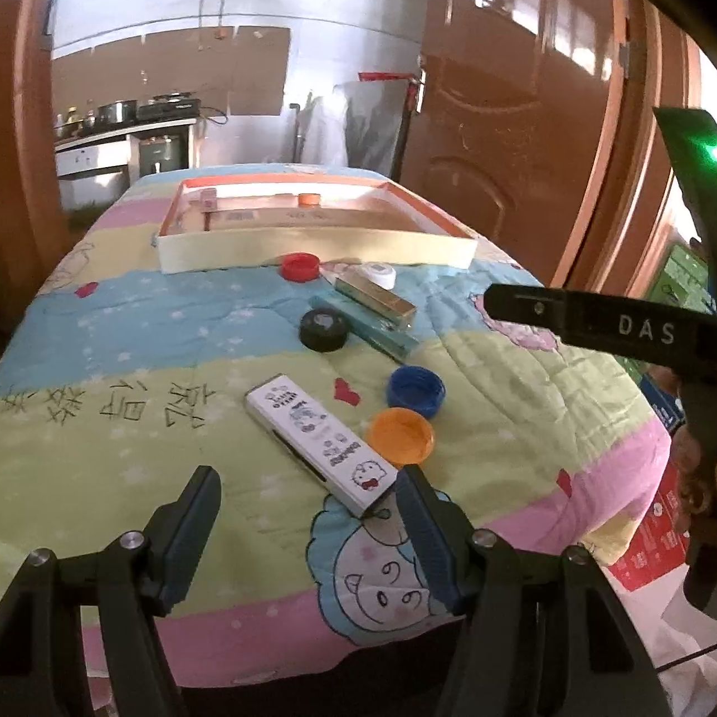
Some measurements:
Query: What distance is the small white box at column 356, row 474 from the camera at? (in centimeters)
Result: around 13.5 cm
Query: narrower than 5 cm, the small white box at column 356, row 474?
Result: yes
